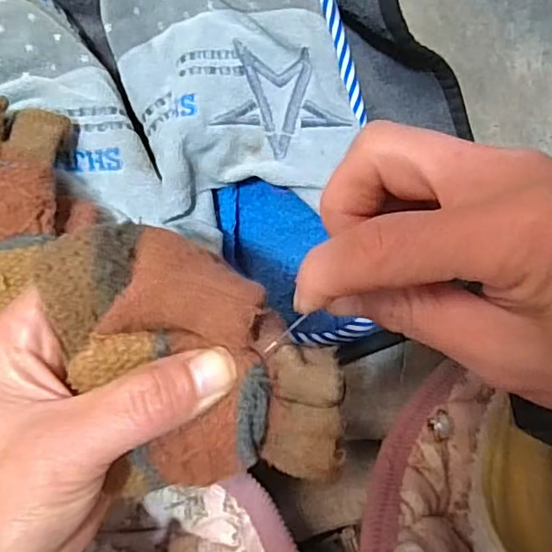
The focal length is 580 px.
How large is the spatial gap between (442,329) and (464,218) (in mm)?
41

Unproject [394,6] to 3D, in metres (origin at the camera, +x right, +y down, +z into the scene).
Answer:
(0.058, -0.130, 0.257)

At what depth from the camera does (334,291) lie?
16.4 centimetres

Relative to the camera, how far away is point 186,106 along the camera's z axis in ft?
0.83

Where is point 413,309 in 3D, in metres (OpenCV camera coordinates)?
(0.042, 0.009, 0.172)

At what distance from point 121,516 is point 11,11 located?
0.24 m

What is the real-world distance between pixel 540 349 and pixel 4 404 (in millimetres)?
156

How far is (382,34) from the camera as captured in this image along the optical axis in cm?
27.1

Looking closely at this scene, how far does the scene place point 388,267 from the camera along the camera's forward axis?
0.15m

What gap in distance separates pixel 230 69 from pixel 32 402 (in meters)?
0.16

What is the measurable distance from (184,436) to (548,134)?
0.75 m

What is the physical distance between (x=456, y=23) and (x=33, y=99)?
637mm

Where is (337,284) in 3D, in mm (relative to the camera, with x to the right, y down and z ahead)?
(18, 1, 161)

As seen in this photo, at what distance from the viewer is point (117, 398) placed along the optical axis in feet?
0.59

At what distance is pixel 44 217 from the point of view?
0.805 feet

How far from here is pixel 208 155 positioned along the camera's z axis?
264mm

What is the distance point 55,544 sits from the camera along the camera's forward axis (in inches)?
7.25

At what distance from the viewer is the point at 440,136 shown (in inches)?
6.29
